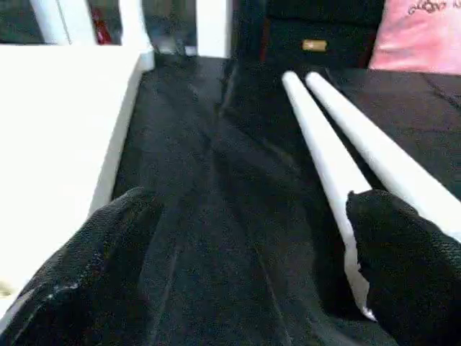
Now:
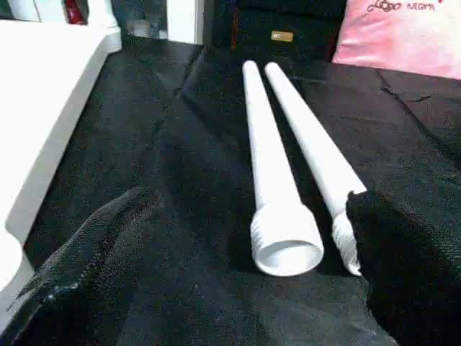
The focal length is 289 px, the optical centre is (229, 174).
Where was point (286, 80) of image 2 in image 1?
[334, 90]
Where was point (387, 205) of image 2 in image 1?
on the gripper
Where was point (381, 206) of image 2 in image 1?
on the gripper
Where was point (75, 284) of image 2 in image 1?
on the gripper
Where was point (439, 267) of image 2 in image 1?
on the gripper
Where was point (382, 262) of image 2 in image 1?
on the gripper
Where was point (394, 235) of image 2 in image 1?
on the gripper
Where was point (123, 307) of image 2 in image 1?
on the gripper
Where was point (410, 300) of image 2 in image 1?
on the gripper
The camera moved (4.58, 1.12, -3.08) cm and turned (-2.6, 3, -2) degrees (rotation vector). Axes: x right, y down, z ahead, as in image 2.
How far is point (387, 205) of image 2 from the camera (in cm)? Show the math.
Same point in image 1: it moves with the camera, so can't triangulate
Estimated depth ≈ 8.1 cm
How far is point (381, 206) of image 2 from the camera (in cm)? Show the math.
Same point in image 1: it moves with the camera, so can't triangulate
Estimated depth ≈ 8.2 cm
